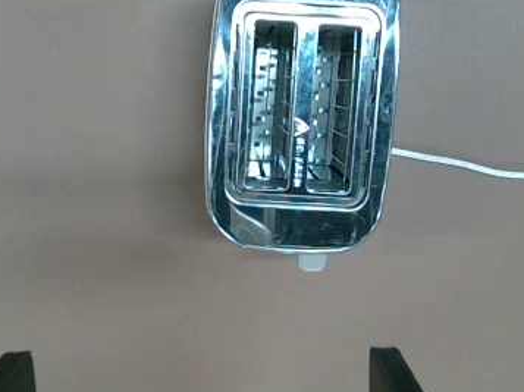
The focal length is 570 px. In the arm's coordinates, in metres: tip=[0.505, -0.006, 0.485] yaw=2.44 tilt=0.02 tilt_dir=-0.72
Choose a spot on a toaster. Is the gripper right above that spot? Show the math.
Toaster: pixel (301, 122)
Spot straight below the gripper: (230, 180)
Error right in the image: about 0.058 m
Error up in the image: about 0.048 m
Image right, in the arm's axes = (cos(yaw), sin(yaw)) = (cos(2.44), sin(2.44)) = (-0.764, 0.645)
Image up, in the arm's axes = (-sin(yaw), cos(yaw)) = (-0.645, -0.764)
Move = error right * image right + error up * image up = 0.058 * (-0.764, 0.645) + 0.048 * (-0.645, -0.764) = (-0.075, 0.001) m
Target = tip + move = (0.505, -0.006) + (-0.075, 0.001) = (0.430, -0.005) m
Length of the move = sqrt((-0.075)^2 + 0.001^2) = 0.075 m
Lined up (within 0.02 m)? 0.075 >= 0.02, so no
